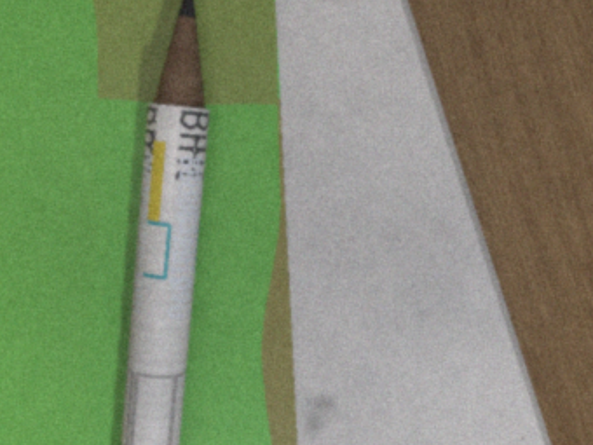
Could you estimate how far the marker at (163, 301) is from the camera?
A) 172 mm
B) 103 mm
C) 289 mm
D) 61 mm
A) 172 mm
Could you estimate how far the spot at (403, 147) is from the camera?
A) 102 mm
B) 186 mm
B) 186 mm
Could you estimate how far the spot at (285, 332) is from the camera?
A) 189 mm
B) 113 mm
A) 189 mm
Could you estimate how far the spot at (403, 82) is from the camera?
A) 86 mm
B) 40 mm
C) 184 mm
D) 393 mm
C) 184 mm
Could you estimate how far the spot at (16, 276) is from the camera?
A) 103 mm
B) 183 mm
B) 183 mm
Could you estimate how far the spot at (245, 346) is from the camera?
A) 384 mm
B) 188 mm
B) 188 mm
